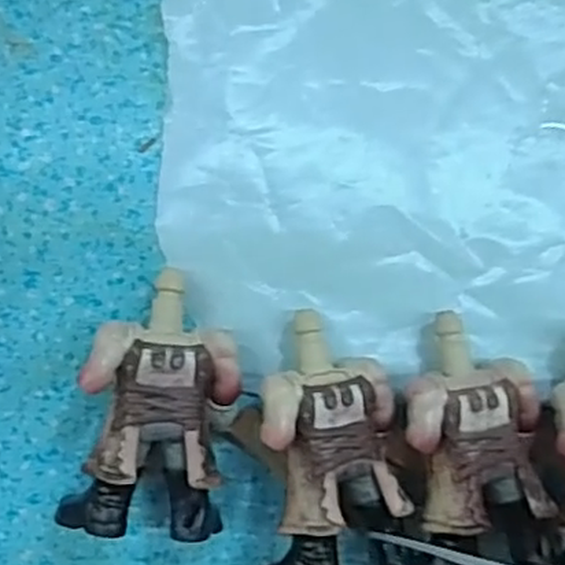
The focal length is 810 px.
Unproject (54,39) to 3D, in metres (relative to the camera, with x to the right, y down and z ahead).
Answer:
(-0.055, -0.059, 0.188)

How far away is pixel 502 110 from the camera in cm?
20.6

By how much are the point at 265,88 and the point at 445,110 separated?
0.148ft

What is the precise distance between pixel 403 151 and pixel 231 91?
0.045 m

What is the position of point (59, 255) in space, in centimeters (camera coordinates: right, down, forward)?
(-5.4, -0.7, 18.8)

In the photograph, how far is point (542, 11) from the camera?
0.205m

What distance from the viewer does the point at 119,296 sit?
0.192m

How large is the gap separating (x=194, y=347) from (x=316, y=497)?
42 mm

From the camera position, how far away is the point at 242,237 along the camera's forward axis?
19.6 cm

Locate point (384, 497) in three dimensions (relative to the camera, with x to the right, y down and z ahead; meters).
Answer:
(0.022, 0.047, 0.185)

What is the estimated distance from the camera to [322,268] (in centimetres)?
20.0

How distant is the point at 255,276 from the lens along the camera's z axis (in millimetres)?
197

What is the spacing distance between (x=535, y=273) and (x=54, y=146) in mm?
123

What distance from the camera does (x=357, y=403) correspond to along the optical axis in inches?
7.36

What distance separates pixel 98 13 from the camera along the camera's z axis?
0.189 meters

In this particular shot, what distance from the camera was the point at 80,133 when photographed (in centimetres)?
19.0

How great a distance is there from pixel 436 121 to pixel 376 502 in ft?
0.302
